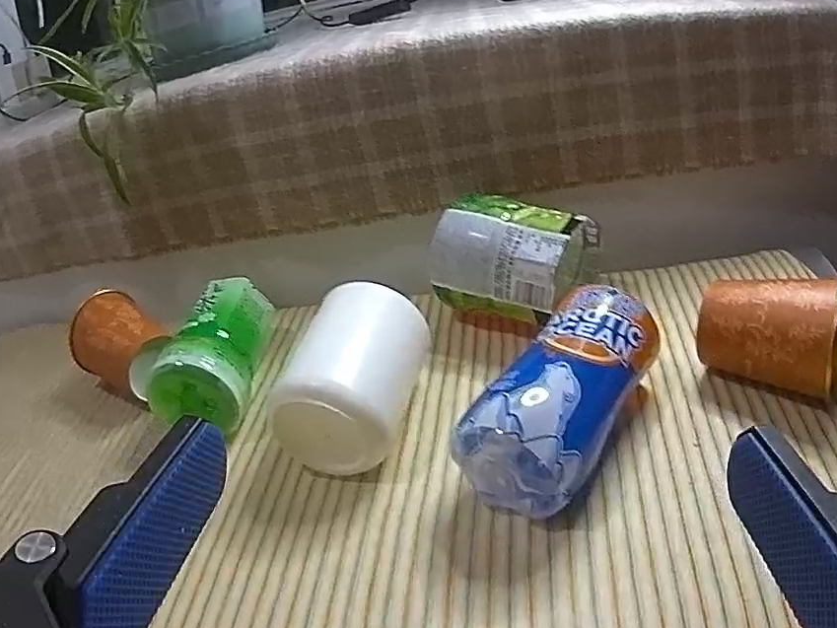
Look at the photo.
The image puts the green bottle at a depth of 33.0cm.
The real-world width of the white cup located at [338, 401] is close to 6.8cm.
The vector from the white cup located at [338, 401] to the orange paper cup located at [782, 334] has a length of 23.3cm.
